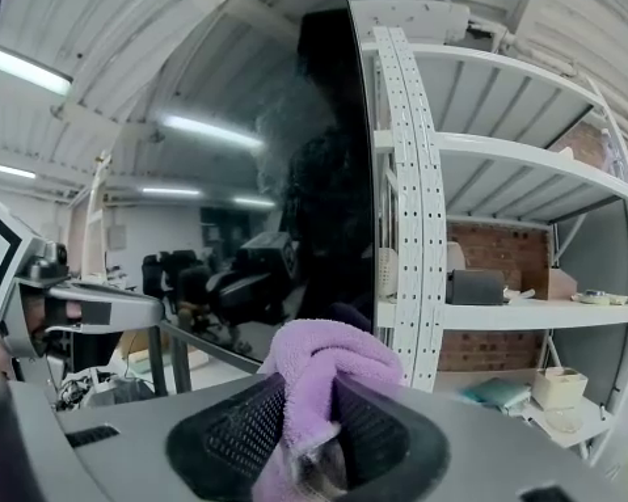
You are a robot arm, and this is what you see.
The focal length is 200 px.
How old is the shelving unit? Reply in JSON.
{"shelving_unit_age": null, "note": "can't tell from the photo"}

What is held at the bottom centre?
A purple cloth

Could you check which is nearer to the camera, the cloth located at (327, 354) or the spot at pixel (426, 336)?
Should be the cloth located at (327, 354).

In this photo, does the spot at pixel (454, 355) lie less than 20 inches from the point the shot was taken from? Write 1 for yes and 0 for no.
0

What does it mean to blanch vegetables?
Boil briefly, then cool in ice water

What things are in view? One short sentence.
A gripper with a cloth, a large glossy black screen or panel, white metal shelves with assorted items, and ceiling lights.

The spot at pixel (413, 140) and the spot at pixel (156, 375): how much farther off is the second one? Roughly is fine.
Approximately 4 inches.

